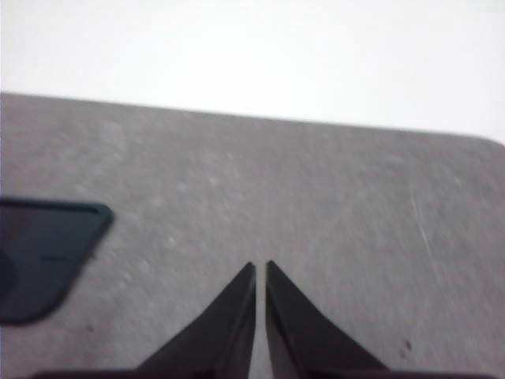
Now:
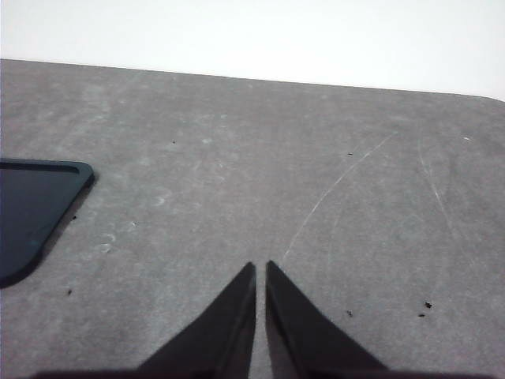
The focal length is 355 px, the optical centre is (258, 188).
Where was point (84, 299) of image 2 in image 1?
[104, 335]
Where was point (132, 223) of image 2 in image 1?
[145, 263]
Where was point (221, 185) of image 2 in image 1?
[226, 226]
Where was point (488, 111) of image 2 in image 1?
[481, 151]
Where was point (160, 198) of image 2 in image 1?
[171, 239]
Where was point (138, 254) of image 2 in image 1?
[150, 293]
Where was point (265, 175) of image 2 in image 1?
[266, 216]
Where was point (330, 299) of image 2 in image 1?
hidden
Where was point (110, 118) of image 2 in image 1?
[127, 158]
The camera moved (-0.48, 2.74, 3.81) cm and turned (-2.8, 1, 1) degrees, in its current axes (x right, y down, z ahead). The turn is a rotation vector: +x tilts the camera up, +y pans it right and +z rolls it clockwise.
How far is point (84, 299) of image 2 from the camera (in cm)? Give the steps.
Same point in image 1: (104, 335)
Lens distortion: small
Corrected for the turn = (104, 335) rotated by (2.8, -1, -1) degrees = (102, 319)
Shift in y = 319 - 299 = 20 px
Pixels from centre = 319 - 188 = 131 px
Depth = (focal length * move down - pixels from centre * move ahead) / shift = (355 * 2.74 - 131 * 3.81) / 20 = (972.7 - 499.11) / 20 = 473.59 / 20 = 23.7 cm
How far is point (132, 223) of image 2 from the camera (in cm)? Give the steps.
Same point in image 1: (145, 263)
Lens distortion: small
Corrected for the turn = (145, 263) rotated by (2.8, -1, -1) degrees = (140, 247)
Shift in y = 247 - 223 = 24 px
Pixels from centre = 247 - 188 = 59 px
Depth = (focal length * move down - pixels from centre * move ahead) / shift = (355 * 2.74 - 59 * 3.81) / 24 = (972.7 - 224.79) / 24 = 747.91 / 24 = 31.2 cm
